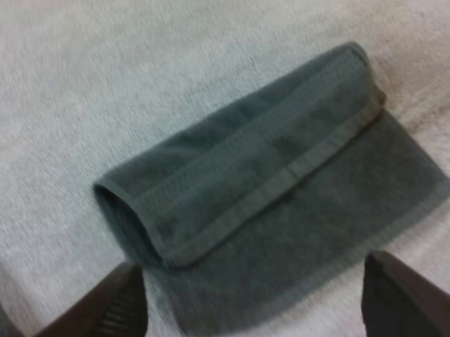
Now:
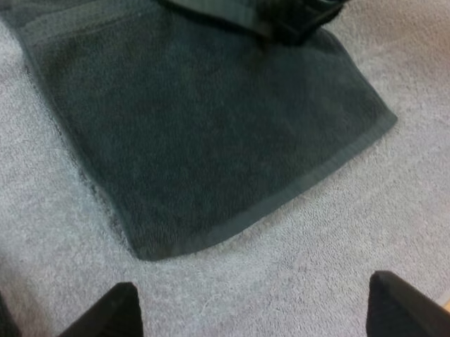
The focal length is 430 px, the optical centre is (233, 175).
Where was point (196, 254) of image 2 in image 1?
[245, 330]
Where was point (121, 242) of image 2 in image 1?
[171, 323]
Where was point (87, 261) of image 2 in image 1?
out of view
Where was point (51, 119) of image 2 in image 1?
[96, 203]
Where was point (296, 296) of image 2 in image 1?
out of view
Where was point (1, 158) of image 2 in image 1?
[51, 247]
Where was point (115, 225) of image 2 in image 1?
[164, 306]
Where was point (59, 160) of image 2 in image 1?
[106, 244]
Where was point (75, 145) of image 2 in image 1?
[120, 227]
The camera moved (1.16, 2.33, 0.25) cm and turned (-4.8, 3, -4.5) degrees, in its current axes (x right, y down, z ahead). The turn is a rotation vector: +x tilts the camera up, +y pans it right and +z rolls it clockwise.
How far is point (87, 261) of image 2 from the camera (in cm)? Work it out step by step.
Same point in image 1: out of view, so can't triangulate
Depth ≈ 26.7 cm
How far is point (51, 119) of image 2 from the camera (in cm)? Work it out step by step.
Same point in image 1: (96, 203)
Lens distortion: small
Corrected for the turn = (96, 203) rotated by (4.8, -3, 4.5) degrees = (71, 155)
Shift in y = 155 − 119 = 36 px
Pixels from centre = 155 − 175 = -20 px
Depth = (focal length × move down − pixels from centre × move ahead) ÷ shift = (430 × 2.33 − (-20) × 0.25) ÷ 36 = (1001.9 − (-5)) ÷ 36 = 1006.9 ÷ 36 = 28.0 cm
